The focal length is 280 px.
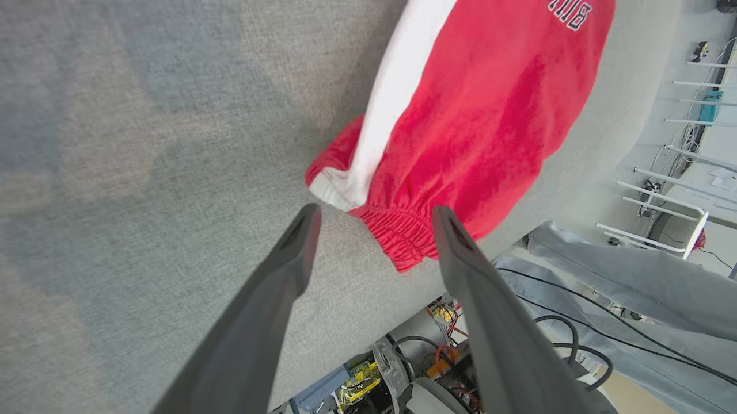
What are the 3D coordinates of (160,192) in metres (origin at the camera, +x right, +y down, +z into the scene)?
(-0.094, -0.002, 0.125)

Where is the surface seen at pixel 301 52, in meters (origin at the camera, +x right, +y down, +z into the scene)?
(-0.033, -0.071, 0.136)

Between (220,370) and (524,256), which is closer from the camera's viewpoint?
(220,370)

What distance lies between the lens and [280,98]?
13.8cm

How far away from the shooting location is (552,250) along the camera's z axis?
95.5 centimetres

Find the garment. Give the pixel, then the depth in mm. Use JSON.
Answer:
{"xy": [477, 115], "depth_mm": 193}

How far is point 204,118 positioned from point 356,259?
0.134 meters

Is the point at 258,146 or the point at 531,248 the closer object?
the point at 258,146

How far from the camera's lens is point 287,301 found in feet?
0.245

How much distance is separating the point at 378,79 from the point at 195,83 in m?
0.080

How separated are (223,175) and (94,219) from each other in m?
0.054

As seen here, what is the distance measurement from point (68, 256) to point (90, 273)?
12mm

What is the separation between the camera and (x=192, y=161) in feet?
0.417

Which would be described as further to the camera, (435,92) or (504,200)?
(504,200)

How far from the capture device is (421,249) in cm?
17.7

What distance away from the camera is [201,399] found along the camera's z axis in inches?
1.93

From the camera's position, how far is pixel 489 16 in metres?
0.171

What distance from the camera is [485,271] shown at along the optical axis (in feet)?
0.249
